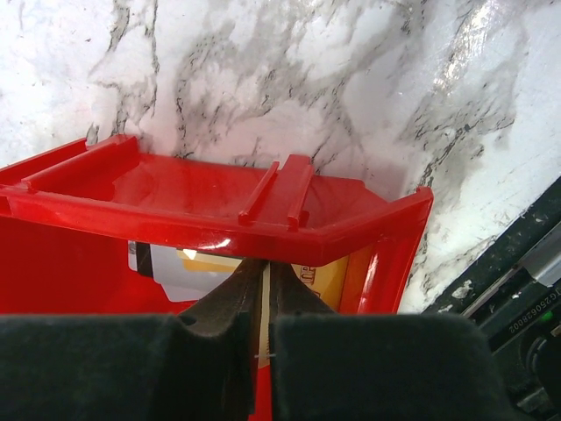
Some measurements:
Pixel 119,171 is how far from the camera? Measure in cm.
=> 15.2
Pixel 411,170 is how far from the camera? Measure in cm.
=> 16.1
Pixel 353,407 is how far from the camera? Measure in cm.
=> 2.9
